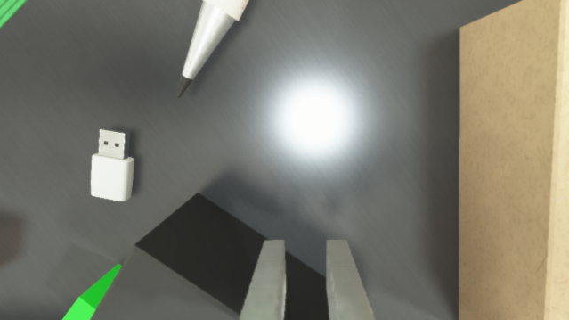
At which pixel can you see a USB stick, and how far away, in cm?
(112, 167), 16.3 cm

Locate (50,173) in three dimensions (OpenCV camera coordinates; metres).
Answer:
(-0.114, 0.007, 0.176)

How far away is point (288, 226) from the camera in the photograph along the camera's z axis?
0.168m

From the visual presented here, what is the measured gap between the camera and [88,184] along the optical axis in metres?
0.175

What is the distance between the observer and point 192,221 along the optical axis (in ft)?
0.472

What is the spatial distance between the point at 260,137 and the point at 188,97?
0.120 ft

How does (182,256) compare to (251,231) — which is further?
(251,231)

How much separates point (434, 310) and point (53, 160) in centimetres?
19.4

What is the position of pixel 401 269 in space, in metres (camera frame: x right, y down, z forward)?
(0.053, 0.050, 0.166)

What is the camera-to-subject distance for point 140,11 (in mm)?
156

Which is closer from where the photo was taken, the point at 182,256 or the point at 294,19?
the point at 182,256

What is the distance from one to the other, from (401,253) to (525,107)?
0.088 metres

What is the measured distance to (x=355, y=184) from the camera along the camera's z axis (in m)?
0.160

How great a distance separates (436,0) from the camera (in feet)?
0.466

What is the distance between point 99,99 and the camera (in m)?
0.166

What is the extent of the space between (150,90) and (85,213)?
71mm

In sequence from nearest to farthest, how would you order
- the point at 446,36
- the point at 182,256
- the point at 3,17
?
1. the point at 182,256
2. the point at 446,36
3. the point at 3,17

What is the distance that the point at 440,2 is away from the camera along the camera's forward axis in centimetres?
14.2
